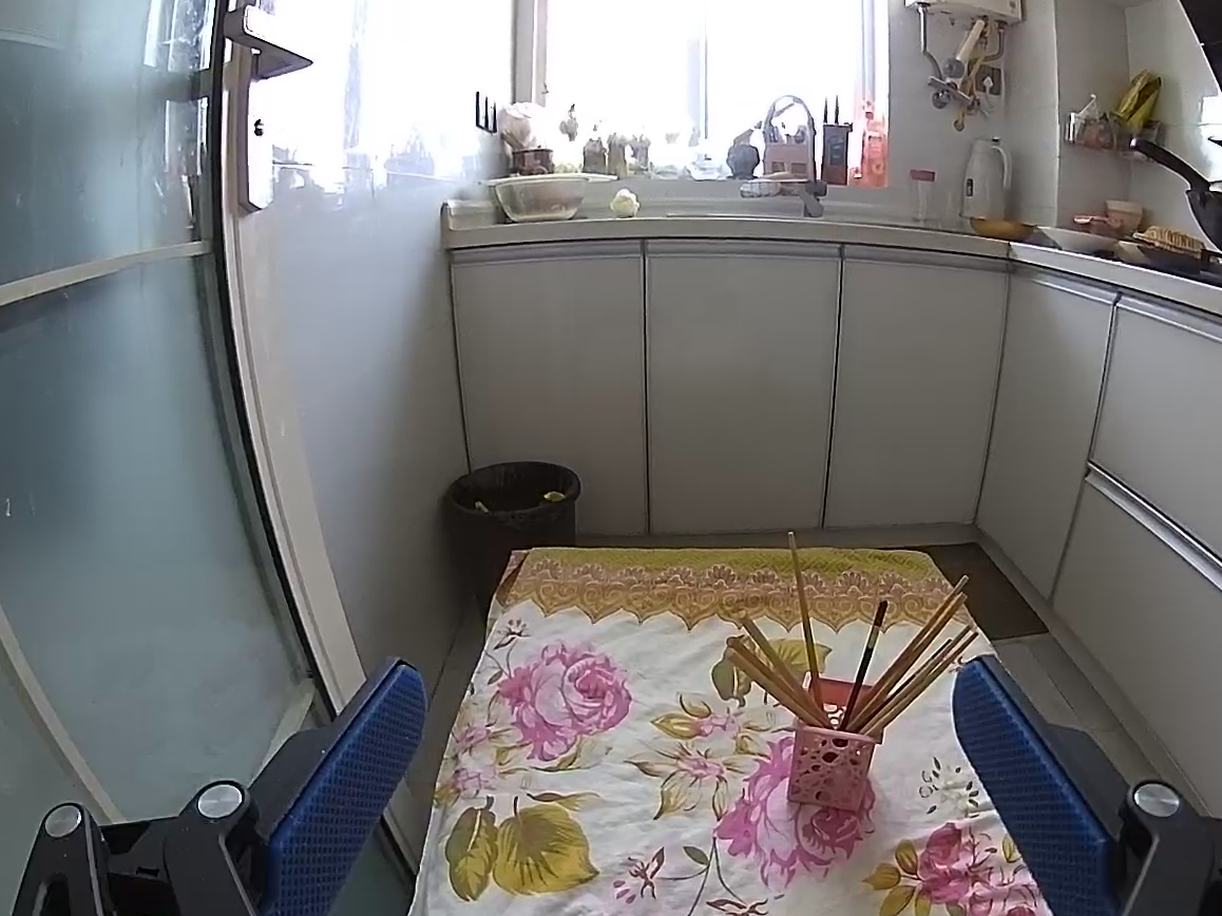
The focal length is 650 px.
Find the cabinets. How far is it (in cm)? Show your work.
Location: (747, 384)
Opposite edges: (648, 388), (834, 388)
Apparent size = 834 - 648 = 186 px
Real size ≈ 39.7 cm
Depth = focal length · real size / apparent size = 650 · 39.7 / 186 = 138.7 cm
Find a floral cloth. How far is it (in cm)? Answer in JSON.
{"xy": [650, 893], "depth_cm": 44.9}
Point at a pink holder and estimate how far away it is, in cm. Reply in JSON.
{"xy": [829, 764], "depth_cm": 51.5}
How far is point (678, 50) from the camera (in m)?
1.63
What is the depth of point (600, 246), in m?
1.22
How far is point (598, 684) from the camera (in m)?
0.69
